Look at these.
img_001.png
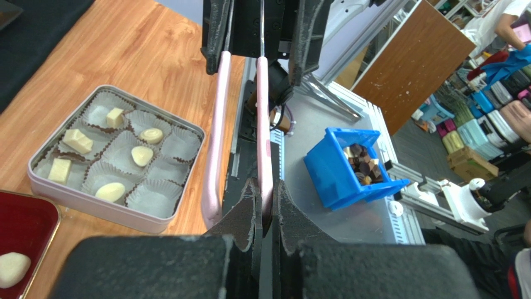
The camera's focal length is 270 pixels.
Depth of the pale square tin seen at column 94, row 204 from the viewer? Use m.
0.337

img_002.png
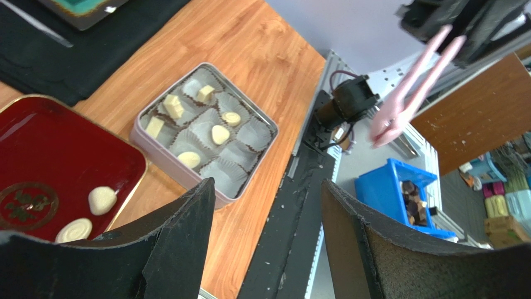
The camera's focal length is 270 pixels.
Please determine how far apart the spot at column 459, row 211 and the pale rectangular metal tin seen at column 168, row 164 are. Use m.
3.350

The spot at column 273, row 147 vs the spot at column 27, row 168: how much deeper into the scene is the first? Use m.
0.242

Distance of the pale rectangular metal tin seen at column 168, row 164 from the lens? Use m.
0.376

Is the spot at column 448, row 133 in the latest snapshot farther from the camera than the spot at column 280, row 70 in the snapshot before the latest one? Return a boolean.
True

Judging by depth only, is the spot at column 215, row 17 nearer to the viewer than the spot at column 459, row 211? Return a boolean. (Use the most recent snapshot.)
True

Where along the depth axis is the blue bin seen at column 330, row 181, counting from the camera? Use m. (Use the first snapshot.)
0.579

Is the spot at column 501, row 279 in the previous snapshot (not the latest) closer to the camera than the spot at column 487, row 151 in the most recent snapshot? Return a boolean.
True

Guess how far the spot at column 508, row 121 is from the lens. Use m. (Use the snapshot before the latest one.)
3.062

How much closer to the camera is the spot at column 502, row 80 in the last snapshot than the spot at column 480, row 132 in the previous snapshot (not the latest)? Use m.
1.270

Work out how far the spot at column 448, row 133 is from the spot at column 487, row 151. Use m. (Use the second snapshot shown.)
0.364

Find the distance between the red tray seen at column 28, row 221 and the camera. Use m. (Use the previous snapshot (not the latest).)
0.324

